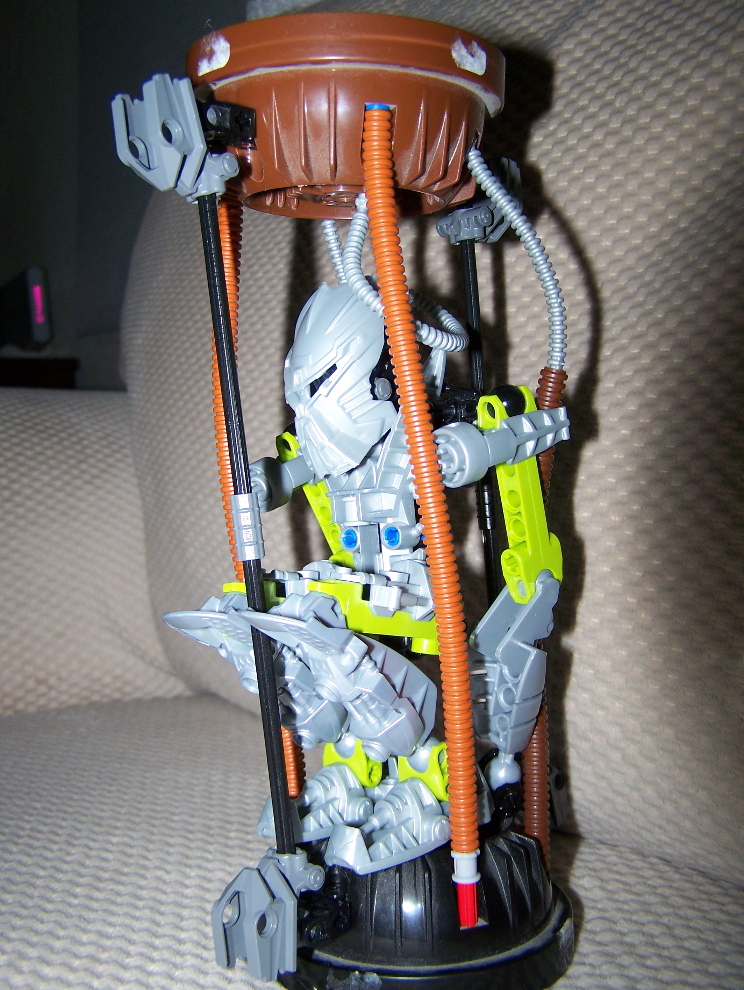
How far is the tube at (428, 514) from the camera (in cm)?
27.0
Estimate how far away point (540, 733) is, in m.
0.29
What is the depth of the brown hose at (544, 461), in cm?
29.8
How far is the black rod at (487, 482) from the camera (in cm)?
36.6
